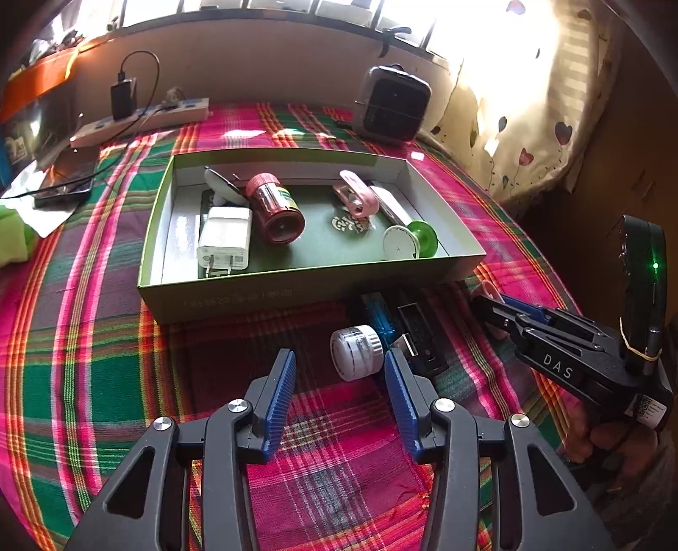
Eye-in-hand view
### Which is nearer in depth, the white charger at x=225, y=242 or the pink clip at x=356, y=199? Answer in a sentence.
When the white charger at x=225, y=242 and the pink clip at x=356, y=199 are compared by distance to the camera, the closer is the white charger.

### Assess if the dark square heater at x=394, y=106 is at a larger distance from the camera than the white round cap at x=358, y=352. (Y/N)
Y

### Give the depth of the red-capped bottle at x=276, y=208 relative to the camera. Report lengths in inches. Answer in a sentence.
From where the picture was taken, the red-capped bottle at x=276, y=208 is about 6.3 inches away.

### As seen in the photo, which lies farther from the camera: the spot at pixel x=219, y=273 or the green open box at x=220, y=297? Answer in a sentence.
Depth comparison of the spot at pixel x=219, y=273 and the green open box at x=220, y=297: the farther is the spot at pixel x=219, y=273.

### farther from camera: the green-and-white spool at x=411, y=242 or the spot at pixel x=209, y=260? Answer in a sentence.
Comparing the spot at pixel x=209, y=260 and the green-and-white spool at x=411, y=242, the more distant object is the green-and-white spool at x=411, y=242.

